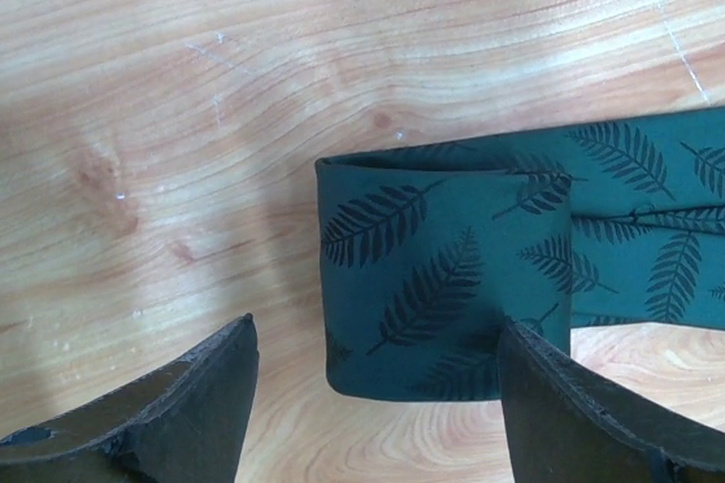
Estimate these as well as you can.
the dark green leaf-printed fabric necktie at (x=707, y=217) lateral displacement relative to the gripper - right by 4.5 inches
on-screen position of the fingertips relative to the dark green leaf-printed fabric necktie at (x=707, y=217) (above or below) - below
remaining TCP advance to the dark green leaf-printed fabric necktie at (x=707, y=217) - 2.2 inches
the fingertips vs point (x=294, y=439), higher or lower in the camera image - higher
